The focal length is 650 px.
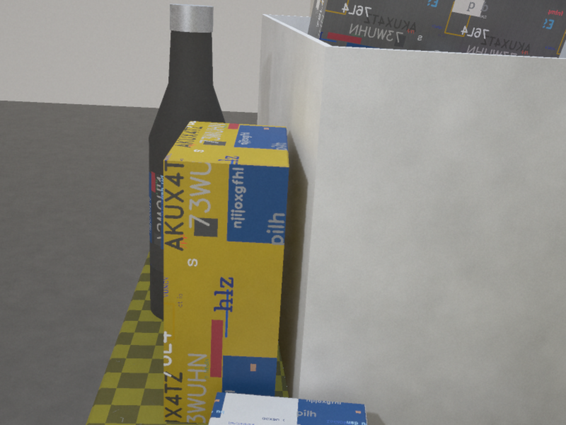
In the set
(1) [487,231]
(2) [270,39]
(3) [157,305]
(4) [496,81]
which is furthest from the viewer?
(2) [270,39]

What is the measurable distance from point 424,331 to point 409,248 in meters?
0.05

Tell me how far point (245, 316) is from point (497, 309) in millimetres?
142

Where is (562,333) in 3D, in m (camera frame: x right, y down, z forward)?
(0.162, 0.070, 0.375)

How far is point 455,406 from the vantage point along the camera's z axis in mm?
384

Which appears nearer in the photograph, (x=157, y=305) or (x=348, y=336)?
(x=348, y=336)

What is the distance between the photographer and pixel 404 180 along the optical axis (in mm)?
334

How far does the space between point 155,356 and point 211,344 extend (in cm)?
10.0

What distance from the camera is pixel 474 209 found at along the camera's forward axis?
0.34m

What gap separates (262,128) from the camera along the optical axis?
0.42 m

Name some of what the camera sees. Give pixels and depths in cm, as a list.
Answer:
- box (222, 263): 34.8 cm

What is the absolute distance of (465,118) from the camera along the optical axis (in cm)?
32.6

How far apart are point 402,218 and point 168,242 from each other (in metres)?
0.12

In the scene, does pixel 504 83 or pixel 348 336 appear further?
pixel 348 336

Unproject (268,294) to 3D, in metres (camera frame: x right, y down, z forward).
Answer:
(-0.008, 0.045, 0.354)

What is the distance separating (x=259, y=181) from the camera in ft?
1.09

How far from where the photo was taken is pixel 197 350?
0.37 metres

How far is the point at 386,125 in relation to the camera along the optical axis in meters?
0.32
